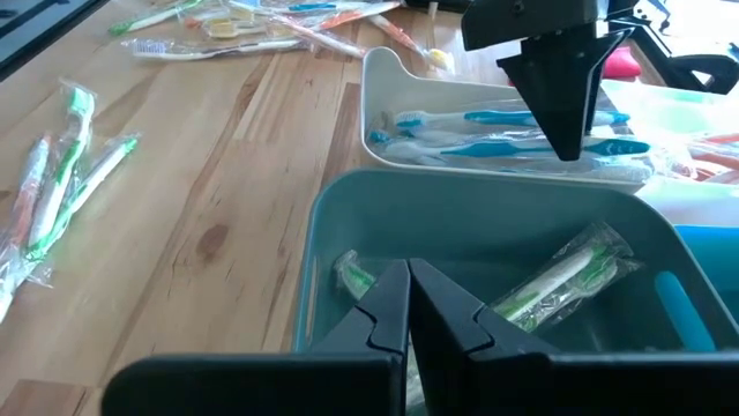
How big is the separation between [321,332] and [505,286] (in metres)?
0.127

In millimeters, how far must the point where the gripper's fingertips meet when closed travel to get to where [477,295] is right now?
156

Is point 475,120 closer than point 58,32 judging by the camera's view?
Yes

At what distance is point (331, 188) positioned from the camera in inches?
8.04

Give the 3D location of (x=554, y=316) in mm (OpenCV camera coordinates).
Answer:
(104, 63, 218)

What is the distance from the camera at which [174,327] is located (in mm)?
222

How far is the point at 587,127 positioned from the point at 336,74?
0.267 m

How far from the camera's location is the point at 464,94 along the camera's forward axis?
325 millimetres

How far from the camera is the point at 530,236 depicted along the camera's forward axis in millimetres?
247

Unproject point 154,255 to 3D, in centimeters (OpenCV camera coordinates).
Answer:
(-14.9, 3.2, 25.0)

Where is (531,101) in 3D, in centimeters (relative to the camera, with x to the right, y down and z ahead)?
(9.2, -6.4, 22.3)

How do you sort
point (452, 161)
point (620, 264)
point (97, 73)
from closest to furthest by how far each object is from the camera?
point (620, 264) → point (452, 161) → point (97, 73)

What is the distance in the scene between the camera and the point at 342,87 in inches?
15.64

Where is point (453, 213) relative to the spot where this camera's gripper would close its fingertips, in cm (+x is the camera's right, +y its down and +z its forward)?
(3.7, -1.5, 12.5)

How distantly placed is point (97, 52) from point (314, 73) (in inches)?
8.93

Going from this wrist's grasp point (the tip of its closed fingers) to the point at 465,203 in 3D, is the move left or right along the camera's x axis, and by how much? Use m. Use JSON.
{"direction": "right", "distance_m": 0.044}

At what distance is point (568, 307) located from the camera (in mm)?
219

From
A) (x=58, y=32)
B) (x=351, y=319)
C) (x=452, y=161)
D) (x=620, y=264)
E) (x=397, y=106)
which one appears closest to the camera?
(x=351, y=319)

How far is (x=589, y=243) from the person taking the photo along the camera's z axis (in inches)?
9.16

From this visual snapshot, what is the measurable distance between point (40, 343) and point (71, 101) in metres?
0.226

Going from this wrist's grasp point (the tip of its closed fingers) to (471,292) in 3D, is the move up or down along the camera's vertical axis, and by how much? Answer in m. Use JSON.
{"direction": "down", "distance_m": 0.038}

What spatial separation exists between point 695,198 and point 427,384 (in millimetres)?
289

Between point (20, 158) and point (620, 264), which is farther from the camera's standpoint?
point (20, 158)

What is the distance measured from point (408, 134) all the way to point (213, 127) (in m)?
0.175

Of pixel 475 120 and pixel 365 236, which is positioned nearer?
pixel 365 236

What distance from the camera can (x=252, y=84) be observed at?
1.256 feet

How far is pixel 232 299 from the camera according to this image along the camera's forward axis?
0.777 feet
